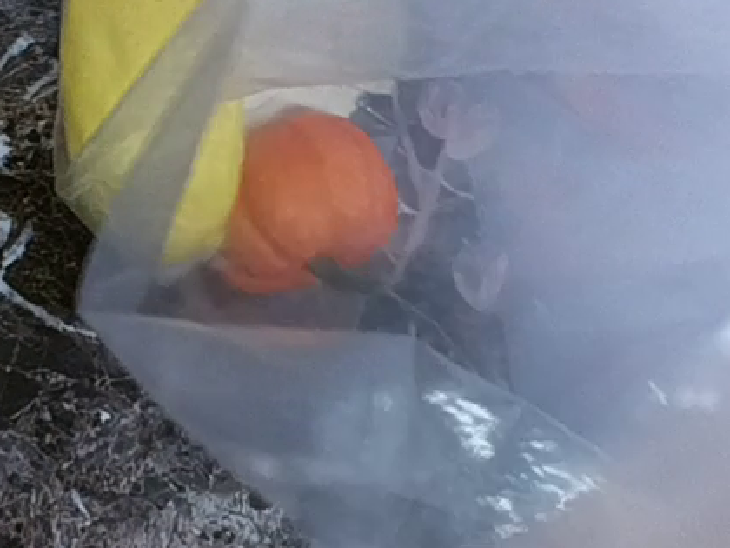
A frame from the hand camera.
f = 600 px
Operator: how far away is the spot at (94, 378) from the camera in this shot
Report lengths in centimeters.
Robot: It's roughly 18.9 cm from the lens.
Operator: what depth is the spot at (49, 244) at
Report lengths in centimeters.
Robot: Somewhere near 18.6 cm.
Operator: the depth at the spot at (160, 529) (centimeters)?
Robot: It's 19.2 cm away.
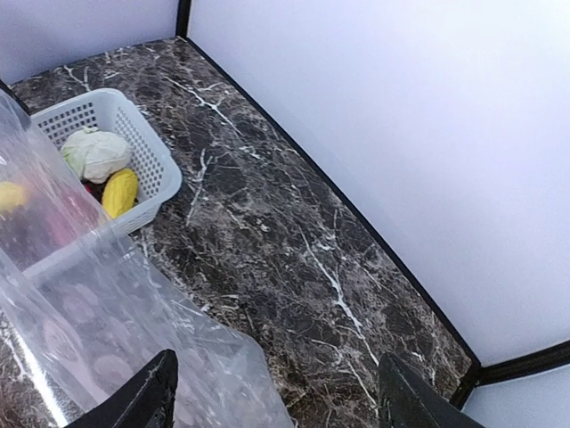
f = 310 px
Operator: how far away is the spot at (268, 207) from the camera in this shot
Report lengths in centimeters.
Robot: It's roughly 52.2 cm from the lens.
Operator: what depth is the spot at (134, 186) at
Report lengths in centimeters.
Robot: Somewhere near 43.1 cm.
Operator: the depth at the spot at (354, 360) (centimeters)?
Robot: It's 41.4 cm away.
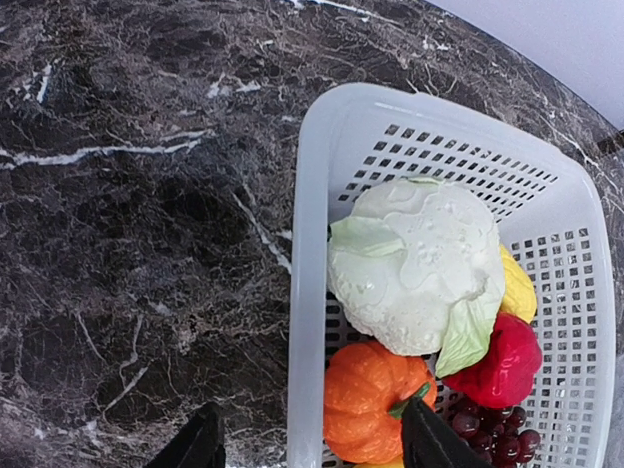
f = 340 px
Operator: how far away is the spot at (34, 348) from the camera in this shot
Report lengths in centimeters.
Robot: It's roughly 16.6 cm from the lens.
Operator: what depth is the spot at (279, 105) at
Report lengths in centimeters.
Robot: Somewhere near 26.1 cm.
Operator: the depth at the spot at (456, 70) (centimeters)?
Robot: It's 34.6 cm away.
